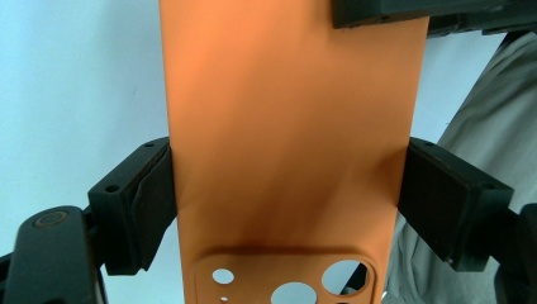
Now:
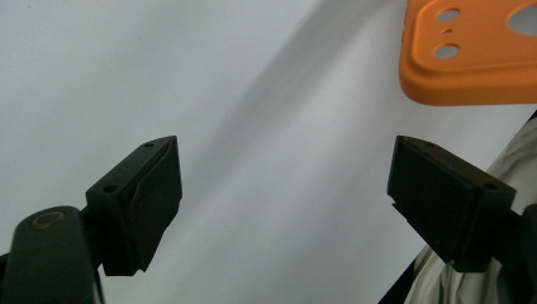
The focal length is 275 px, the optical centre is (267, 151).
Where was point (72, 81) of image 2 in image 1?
out of view
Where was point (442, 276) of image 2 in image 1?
[399, 244]
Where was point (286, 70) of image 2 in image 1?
hidden
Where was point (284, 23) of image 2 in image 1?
[115, 99]
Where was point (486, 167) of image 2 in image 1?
hidden
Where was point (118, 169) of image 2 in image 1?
on the gripper
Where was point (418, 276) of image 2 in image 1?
hidden
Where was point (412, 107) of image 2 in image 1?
hidden
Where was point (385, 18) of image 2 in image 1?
hidden
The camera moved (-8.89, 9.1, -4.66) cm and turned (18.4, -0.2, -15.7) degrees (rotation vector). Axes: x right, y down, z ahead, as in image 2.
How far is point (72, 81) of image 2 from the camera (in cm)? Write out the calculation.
In image 1: out of view, so can't triangulate
Depth by eye ≈ 17.6 cm
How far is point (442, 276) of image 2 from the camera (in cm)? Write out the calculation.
In image 1: (399, 244)
Lens distortion: small
Corrected for the turn = (399, 244) rotated by (-18.4, 0.2, 15.7) degrees = (378, 401)
Disparity in y = 401 − 276 = 125 px
Pixels from centre = 401 − 151 = 250 px
Depth = (focal length × move down − pixels from centre × move ahead) ÷ disparity = (275 × 9.1 − 250 × (-4.66)) ÷ 125 = (2502.5 − (-1165)) ÷ 125 = 3667.5 ÷ 125 = 29.3 cm
